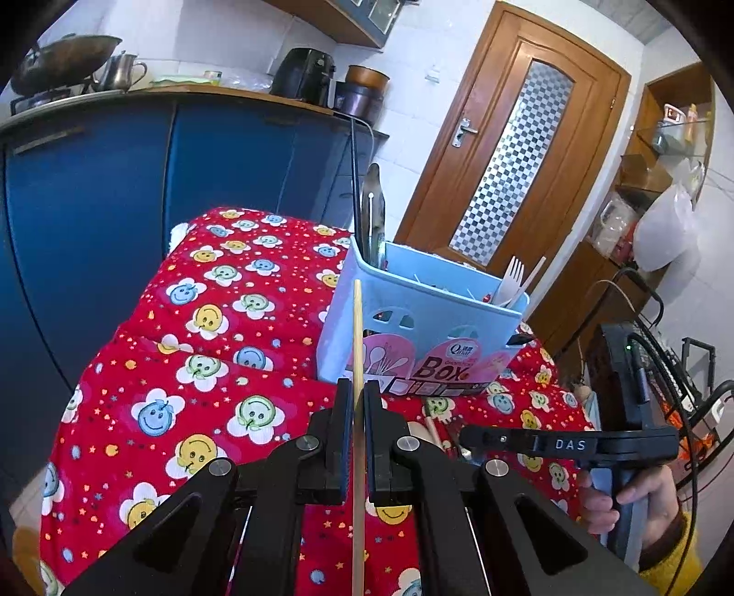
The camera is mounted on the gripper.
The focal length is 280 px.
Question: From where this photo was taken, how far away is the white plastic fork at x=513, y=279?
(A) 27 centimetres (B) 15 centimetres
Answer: A

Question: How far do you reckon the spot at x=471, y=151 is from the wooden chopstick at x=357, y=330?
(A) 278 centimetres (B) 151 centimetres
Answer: B

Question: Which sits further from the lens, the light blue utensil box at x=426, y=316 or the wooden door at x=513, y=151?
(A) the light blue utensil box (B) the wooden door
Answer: B

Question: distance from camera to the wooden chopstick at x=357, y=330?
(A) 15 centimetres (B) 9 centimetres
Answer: A

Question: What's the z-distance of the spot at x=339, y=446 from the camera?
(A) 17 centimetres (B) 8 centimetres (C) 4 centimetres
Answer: B

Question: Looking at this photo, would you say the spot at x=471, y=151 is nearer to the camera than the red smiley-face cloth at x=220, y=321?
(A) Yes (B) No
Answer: B

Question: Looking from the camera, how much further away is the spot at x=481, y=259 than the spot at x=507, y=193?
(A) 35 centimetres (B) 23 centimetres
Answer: B

